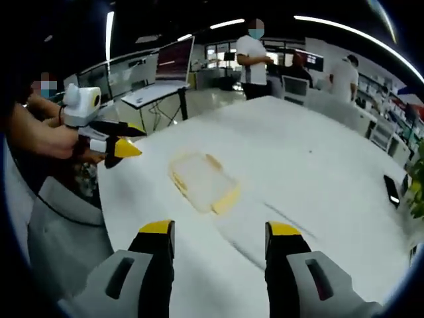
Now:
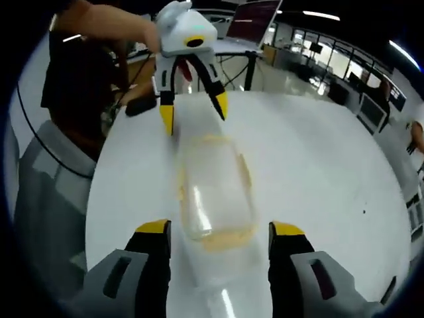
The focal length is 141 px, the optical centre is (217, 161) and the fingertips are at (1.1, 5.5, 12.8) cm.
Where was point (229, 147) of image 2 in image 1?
[197, 156]
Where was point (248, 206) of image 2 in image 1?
[228, 180]
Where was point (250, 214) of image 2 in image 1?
[232, 184]
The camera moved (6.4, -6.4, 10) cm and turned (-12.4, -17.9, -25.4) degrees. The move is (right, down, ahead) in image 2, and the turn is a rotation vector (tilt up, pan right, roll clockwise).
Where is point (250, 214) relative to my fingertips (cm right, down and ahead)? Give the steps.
In image 1: (232, 184)
Lens distortion: too large to triangulate
Depth ≈ 19.3 cm
Right of the camera ≈ 4.9 cm
Down from the camera ≈ 7.9 cm
Offset = (right, down, depth) − fingertips = (4.9, 7.9, 19.3) − (1.1, 5.5, 12.8) = (3.8, 2.4, 6.5) cm
Between the fingers? no
